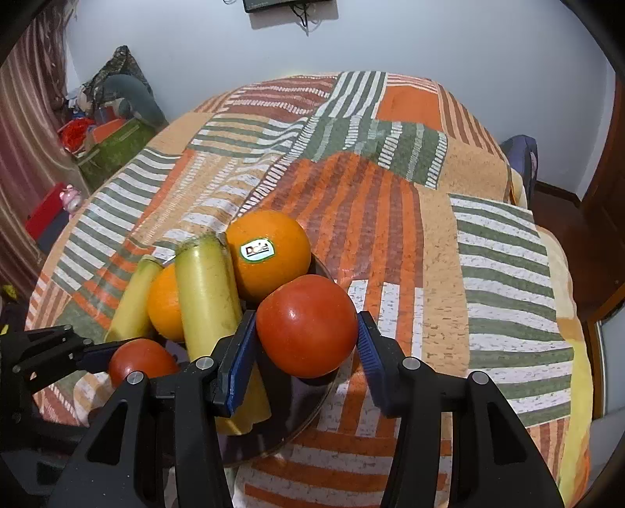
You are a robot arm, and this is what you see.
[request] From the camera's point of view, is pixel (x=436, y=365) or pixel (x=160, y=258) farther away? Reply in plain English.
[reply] It would be pixel (x=160, y=258).
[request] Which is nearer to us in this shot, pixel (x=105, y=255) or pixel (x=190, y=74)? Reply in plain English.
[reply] Pixel (x=105, y=255) is closer.
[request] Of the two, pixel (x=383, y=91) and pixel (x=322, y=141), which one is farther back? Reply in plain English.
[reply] Looks like pixel (x=383, y=91).
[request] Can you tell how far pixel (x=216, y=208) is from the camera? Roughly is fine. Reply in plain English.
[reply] Its depth is about 10 in.
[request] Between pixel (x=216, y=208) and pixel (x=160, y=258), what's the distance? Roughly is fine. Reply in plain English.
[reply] Close to 3 in.
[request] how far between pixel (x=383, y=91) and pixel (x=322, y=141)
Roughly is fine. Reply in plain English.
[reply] 8 in
